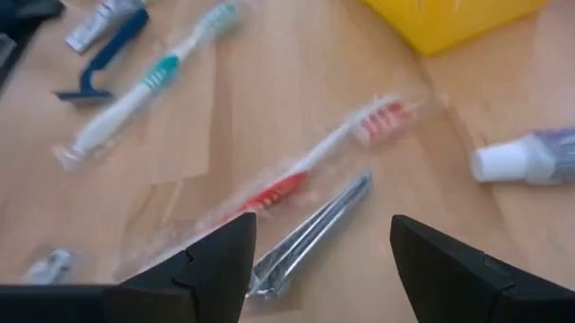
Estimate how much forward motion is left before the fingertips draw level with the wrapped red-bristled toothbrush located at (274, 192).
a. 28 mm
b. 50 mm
b
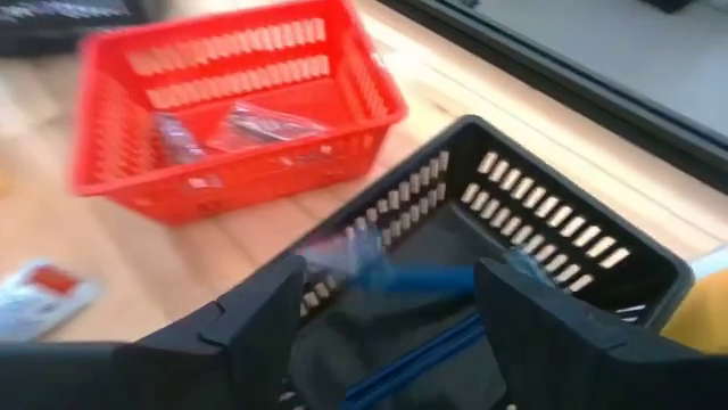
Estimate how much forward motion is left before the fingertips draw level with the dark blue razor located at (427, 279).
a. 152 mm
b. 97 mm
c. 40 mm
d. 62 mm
d
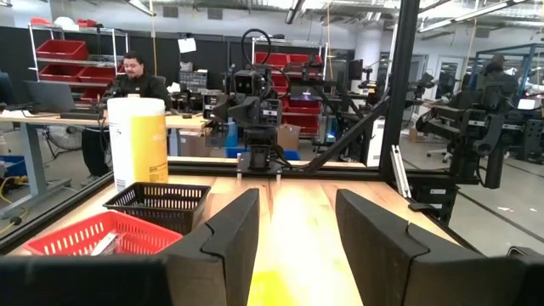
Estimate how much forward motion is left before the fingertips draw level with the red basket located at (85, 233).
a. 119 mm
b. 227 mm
b
